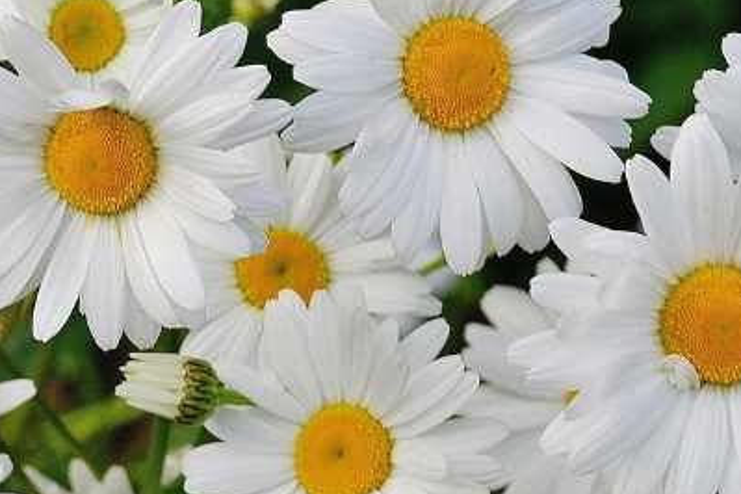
### How far away does the daisy flower seen at 715,335 sit from the point where this was shot?
Roughly 0.410 metres

### what's the real distance the yellow pollen disc seen at 721,324 to the unopened daisy bud seen at 169,387
Roughly 0.081 metres

### Does the gap between the lens and the unopened daisy bud seen at 169,387 exceed 0.9 metres?
No

### Give the depth of the yellow pollen disc seen at 721,324 relative to the camera.
Roughly 0.410 metres

### Work out how far point 45,2 is from the camera's viewpoint.
Roughly 0.459 metres

### What's the depth of point 49,93 in this frame?
Roughly 0.418 metres

